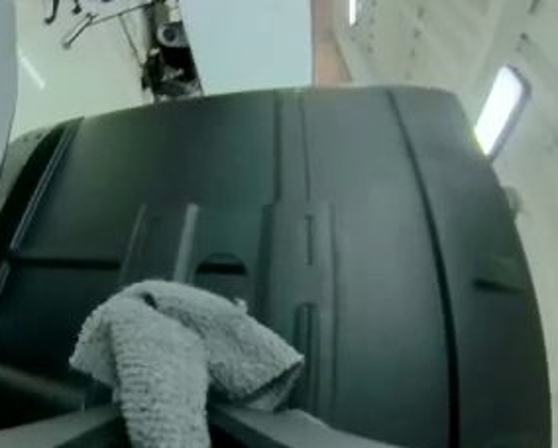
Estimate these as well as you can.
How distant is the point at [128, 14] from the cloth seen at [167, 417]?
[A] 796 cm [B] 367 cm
[B] 367 cm
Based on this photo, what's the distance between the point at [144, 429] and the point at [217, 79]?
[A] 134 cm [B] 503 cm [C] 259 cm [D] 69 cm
[C] 259 cm
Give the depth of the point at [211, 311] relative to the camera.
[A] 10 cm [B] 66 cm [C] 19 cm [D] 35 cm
[A] 10 cm
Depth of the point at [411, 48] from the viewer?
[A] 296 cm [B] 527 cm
[A] 296 cm
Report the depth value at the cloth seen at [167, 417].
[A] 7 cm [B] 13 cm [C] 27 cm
[A] 7 cm
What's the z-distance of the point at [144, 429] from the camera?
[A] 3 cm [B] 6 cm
[B] 6 cm
